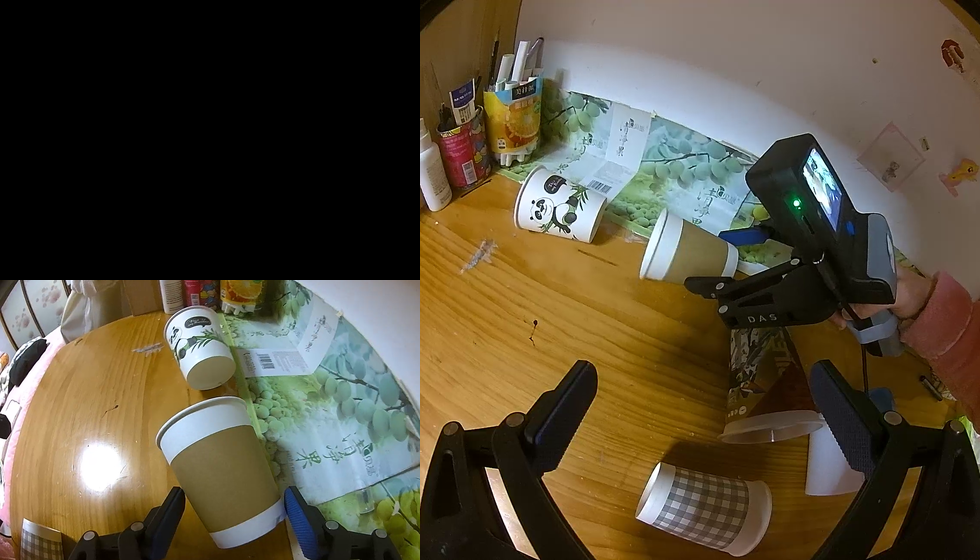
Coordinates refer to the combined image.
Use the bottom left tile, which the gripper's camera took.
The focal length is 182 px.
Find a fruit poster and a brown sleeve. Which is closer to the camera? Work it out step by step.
Fruit poster: at (350, 399), depth: about 16.0 cm
Brown sleeve: at (221, 469), depth: about 9.4 cm
Comparison: 9.4 < 16.0
Answer: brown sleeve
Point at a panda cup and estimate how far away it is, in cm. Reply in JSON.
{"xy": [200, 350], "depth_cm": 14.9}
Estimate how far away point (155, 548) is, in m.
0.06
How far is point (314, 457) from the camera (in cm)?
16.7
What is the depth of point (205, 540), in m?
0.13
